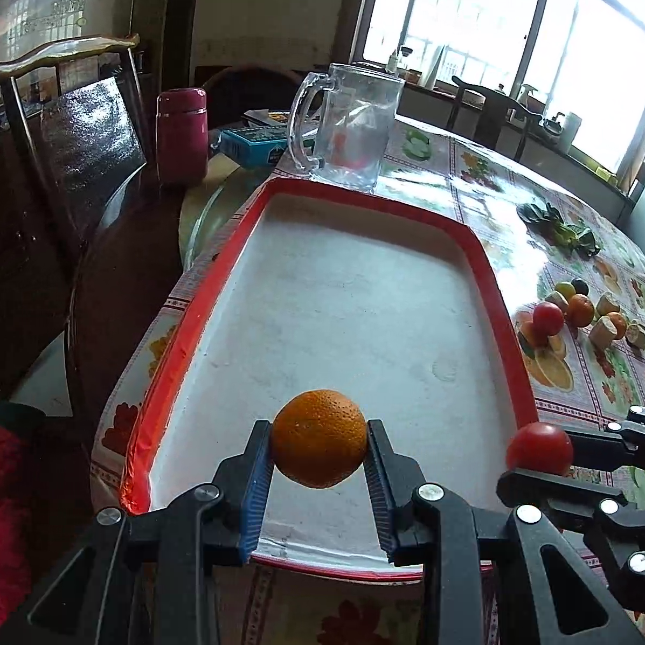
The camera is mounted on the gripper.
Which object has less sideways clearance from the picture's left border, the red tomato seen at (541, 446) or the orange seen at (320, 431)? -> The orange
Shifting my gaze from the orange seen at (320, 431) to the red tomato seen at (541, 446) in this shot, do my eyes move right or left? -> Right
